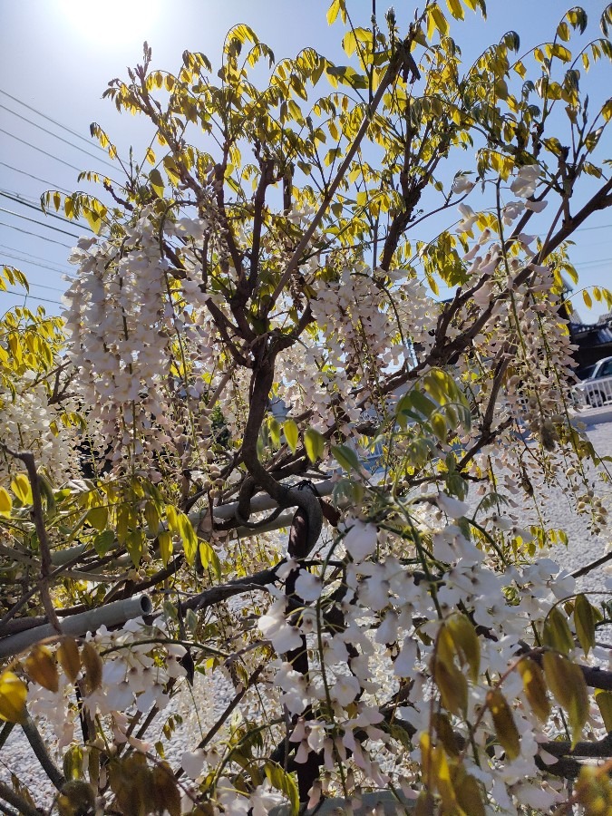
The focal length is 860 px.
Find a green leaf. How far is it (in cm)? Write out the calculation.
Location: (568, 690)
Endpoints: (553, 652), (579, 738)
Size in the image = sqrt((579 - 553)^2 + (738 - 652)^2) = 90 px
Physical size: about 6.8 cm
Distance = focal length * physical size / size in the image = 860 * 6.8 / 90 = 65.0 cm
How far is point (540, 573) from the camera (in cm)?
84.3
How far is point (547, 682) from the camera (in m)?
0.66
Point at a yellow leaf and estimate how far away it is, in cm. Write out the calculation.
Location: (504, 723)
Endpoints: (492, 689), (515, 758)
Size in the image = sqrt((515 - 492)^2 + (758 - 689)^2) = 73 px
Physical size: about 5.3 cm
Distance = focal length * physical size / size in the image = 860 * 5.3 / 73 = 62.4 cm
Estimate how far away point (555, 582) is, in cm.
84.3
